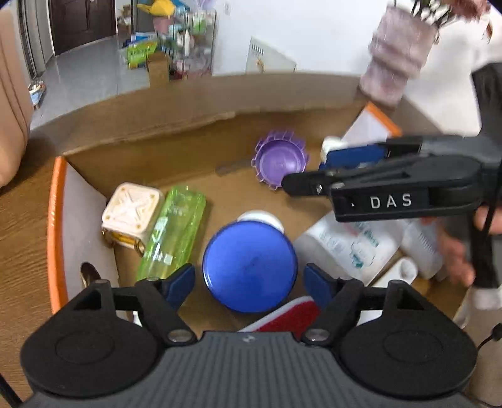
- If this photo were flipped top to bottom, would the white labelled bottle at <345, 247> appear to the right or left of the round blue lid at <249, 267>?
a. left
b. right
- b
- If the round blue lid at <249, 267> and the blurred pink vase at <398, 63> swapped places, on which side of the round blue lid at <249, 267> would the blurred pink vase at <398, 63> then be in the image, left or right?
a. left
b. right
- a
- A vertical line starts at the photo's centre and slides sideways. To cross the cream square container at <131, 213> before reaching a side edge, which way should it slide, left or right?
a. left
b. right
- a
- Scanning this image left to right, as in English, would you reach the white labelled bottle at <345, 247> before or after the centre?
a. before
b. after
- b
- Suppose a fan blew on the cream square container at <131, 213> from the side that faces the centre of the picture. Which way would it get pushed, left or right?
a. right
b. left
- b
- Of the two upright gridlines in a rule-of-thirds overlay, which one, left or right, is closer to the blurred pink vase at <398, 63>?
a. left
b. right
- b
